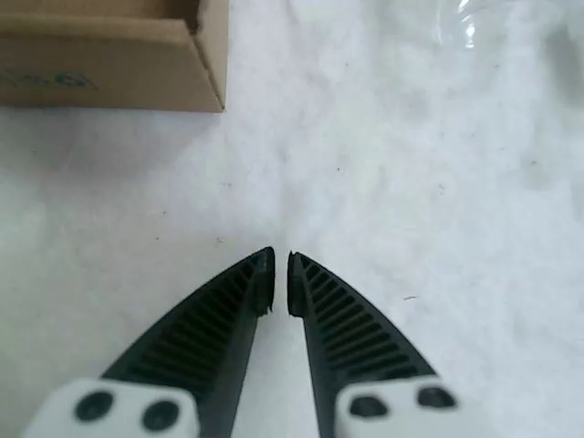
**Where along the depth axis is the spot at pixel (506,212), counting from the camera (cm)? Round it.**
Maybe 16 centimetres.

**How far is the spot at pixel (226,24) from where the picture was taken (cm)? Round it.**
Close to 14 centimetres.

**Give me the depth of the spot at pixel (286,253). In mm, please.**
I'd say 151 millimetres.

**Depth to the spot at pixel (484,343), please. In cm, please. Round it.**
About 15 centimetres from the camera.

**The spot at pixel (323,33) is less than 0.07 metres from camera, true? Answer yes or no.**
no

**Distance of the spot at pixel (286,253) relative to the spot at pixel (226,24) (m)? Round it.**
I get 0.08 metres.

